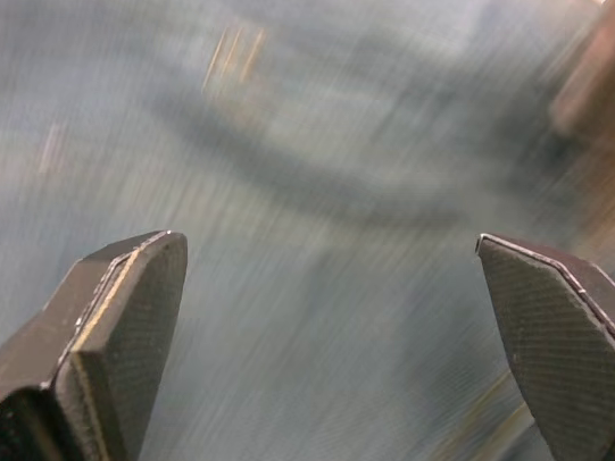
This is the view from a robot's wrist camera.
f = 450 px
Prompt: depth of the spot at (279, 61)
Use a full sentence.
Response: Along the camera's viewing axis, the spot at (279, 61) is 18.3 centimetres out.

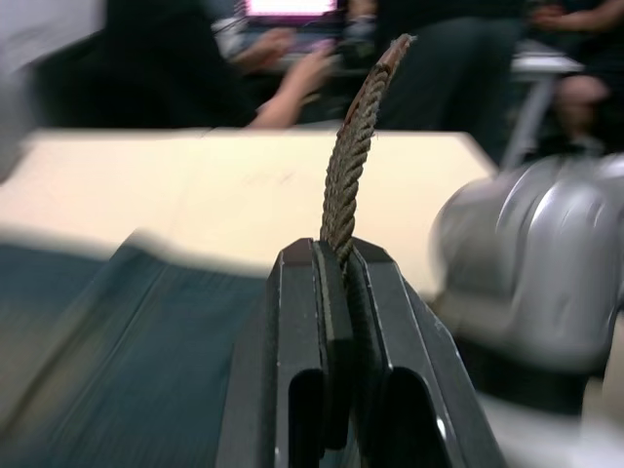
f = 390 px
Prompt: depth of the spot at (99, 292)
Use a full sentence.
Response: Along the camera's viewing axis, the spot at (99, 292) is 30.5 centimetres out.

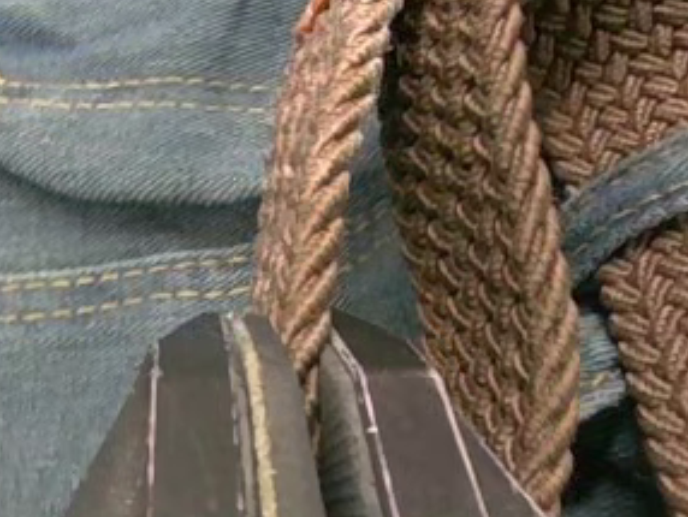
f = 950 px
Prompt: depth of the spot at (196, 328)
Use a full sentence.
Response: Along the camera's viewing axis, the spot at (196, 328) is 8.1 centimetres out.

